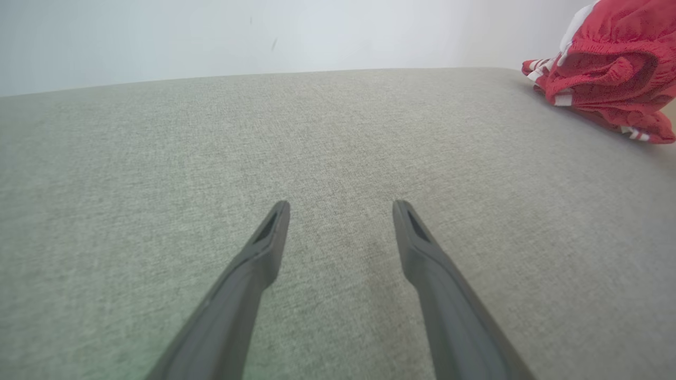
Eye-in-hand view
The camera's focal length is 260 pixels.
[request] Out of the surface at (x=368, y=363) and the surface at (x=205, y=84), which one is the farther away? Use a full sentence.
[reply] Between the surface at (x=368, y=363) and the surface at (x=205, y=84), the one lying at greater depth is the surface at (x=205, y=84).
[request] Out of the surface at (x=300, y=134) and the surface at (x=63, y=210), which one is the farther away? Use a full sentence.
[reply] Between the surface at (x=300, y=134) and the surface at (x=63, y=210), the one lying at greater depth is the surface at (x=300, y=134).
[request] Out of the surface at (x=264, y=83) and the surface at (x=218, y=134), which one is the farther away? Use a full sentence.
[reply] Between the surface at (x=264, y=83) and the surface at (x=218, y=134), the one lying at greater depth is the surface at (x=264, y=83).
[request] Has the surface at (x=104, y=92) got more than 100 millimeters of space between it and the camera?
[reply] Yes.
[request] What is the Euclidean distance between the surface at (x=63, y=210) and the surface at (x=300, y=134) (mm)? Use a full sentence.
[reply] A string stretched from the surface at (x=63, y=210) to the surface at (x=300, y=134) would measure 135 millimeters.
